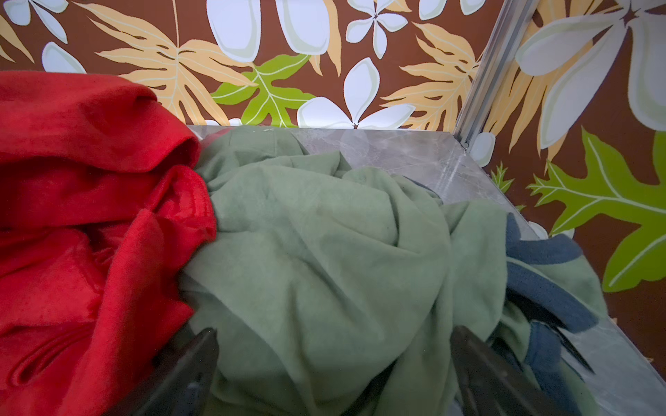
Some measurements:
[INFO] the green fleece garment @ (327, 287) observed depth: 115 mm
